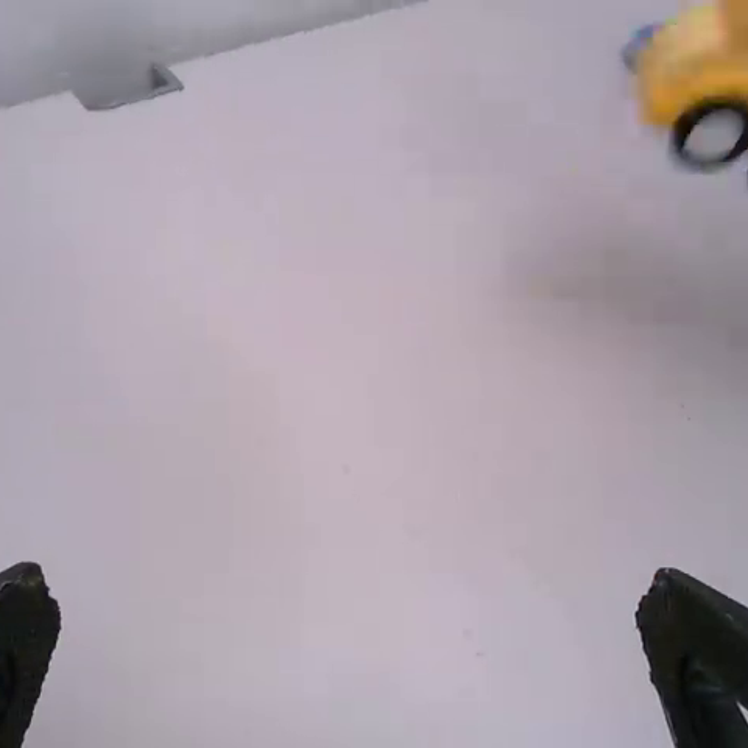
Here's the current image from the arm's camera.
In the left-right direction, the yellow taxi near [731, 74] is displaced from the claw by 13.4 cm to the right.
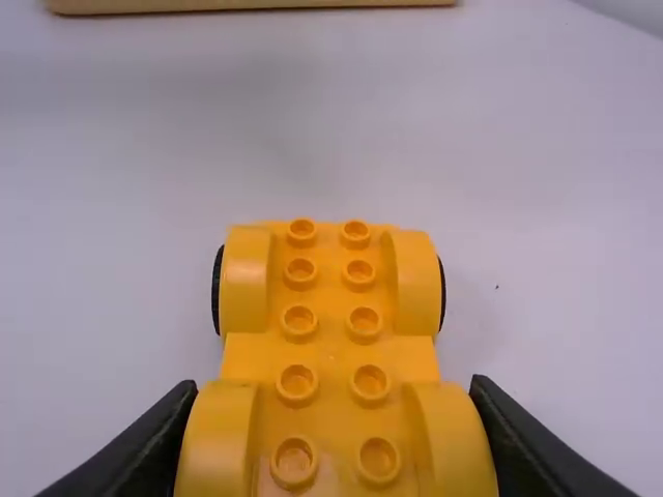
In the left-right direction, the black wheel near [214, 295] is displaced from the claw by 3.2 cm to the left.
